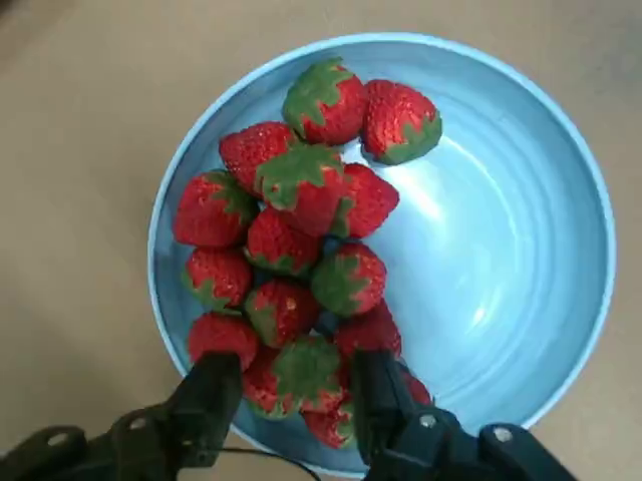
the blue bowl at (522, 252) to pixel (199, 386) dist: 0.15 m
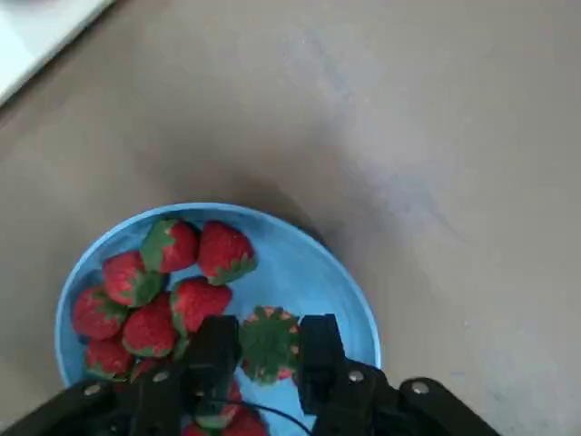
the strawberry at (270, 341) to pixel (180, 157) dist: 0.12 m
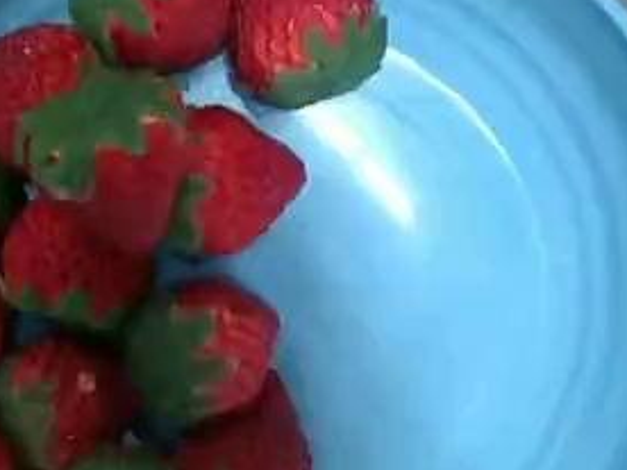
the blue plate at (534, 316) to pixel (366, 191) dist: 0.05 m
